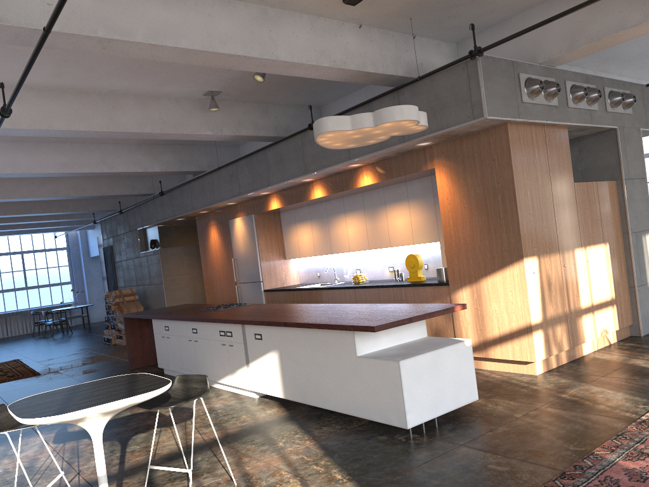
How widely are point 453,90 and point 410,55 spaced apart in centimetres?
97

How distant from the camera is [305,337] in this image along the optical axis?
5516mm

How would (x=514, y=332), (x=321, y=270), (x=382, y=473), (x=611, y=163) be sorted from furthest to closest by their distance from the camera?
(x=321, y=270), (x=611, y=163), (x=514, y=332), (x=382, y=473)

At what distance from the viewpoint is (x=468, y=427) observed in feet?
15.4

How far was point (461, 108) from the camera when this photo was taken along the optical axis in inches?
226

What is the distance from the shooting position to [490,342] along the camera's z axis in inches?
251

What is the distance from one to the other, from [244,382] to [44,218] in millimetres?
12235

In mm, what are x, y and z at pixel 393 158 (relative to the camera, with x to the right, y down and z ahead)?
(590, -1259, 7295)

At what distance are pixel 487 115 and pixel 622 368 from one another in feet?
9.78

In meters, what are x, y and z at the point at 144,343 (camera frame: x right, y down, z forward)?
(-3.58, 1.54, 9.84)

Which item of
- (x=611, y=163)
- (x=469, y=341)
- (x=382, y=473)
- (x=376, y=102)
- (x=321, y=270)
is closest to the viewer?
(x=382, y=473)

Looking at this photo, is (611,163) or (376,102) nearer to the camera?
(376,102)

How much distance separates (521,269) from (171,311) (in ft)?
18.2

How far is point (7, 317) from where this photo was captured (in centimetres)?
1985

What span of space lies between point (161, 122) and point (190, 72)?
106cm

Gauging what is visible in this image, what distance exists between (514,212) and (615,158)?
2.30 metres

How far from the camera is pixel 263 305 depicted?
787 centimetres

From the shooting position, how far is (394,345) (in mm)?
5190

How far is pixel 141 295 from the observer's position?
46.2 ft

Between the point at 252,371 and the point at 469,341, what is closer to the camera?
the point at 469,341

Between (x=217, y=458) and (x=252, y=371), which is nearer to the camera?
(x=217, y=458)

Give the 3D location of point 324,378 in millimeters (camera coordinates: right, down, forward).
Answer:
(-229, 1164, 5335)

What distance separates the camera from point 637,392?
502 cm
